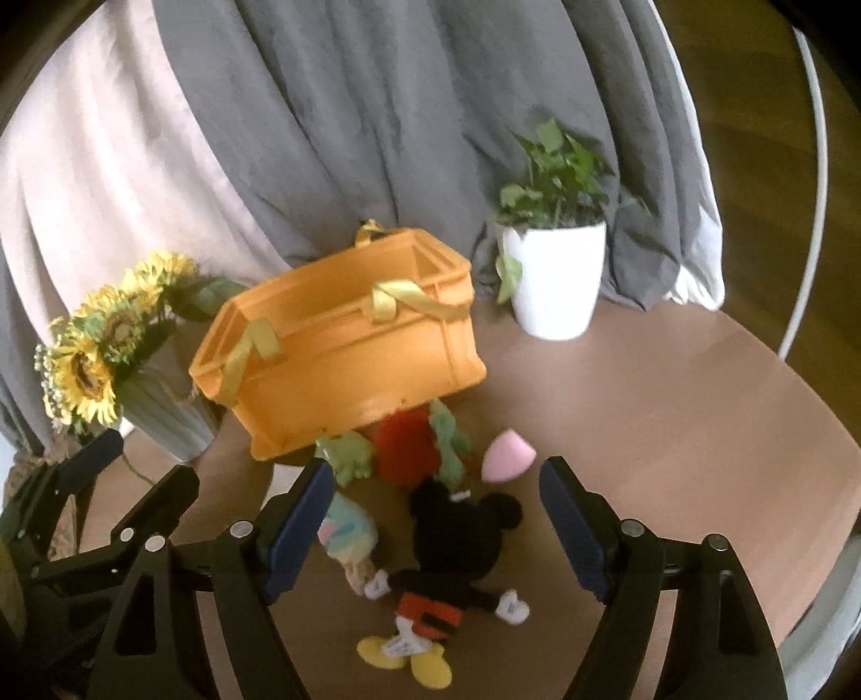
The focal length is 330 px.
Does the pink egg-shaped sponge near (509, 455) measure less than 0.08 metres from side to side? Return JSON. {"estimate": true}
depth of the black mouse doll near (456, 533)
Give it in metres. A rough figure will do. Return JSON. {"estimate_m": 0.20}
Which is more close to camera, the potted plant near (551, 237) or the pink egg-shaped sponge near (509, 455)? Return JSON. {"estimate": "pink egg-shaped sponge"}
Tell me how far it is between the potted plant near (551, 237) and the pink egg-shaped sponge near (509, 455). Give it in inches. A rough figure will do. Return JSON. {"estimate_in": 9}
